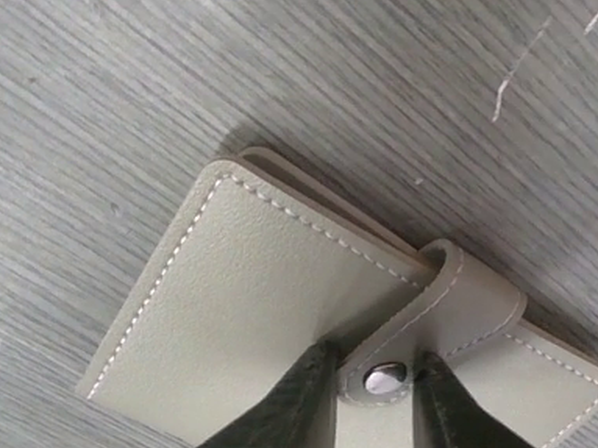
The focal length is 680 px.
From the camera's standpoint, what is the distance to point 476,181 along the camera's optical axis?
130 mm

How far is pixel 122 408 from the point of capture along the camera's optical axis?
159mm

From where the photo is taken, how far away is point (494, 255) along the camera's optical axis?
0.140m

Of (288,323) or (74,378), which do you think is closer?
(288,323)

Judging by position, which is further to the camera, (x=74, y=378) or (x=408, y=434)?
(x=74, y=378)

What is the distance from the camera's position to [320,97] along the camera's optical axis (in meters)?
0.125

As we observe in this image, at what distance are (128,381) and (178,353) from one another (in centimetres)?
1.5

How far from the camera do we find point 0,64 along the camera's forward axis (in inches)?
5.17

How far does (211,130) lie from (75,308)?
0.061 metres

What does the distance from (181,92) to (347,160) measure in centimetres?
3.3

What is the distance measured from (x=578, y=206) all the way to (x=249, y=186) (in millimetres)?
65

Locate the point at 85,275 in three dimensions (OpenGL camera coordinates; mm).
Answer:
(-47, -12, -158)

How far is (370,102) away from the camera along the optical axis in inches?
4.90

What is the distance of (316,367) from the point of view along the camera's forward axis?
13.0cm

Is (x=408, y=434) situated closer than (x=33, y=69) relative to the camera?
No

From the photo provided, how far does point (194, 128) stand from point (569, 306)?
89mm

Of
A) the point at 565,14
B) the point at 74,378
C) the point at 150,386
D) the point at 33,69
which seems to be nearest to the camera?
the point at 565,14

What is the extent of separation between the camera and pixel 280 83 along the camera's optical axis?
0.410 feet

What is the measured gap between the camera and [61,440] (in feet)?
0.644

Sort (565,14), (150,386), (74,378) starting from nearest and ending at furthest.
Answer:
(565,14), (150,386), (74,378)

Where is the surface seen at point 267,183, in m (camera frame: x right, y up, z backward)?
(-0.005, 0.007, -0.125)

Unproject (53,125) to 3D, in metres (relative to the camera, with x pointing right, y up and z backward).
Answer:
(-0.046, 0.018, -0.137)

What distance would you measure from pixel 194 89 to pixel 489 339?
0.076 m
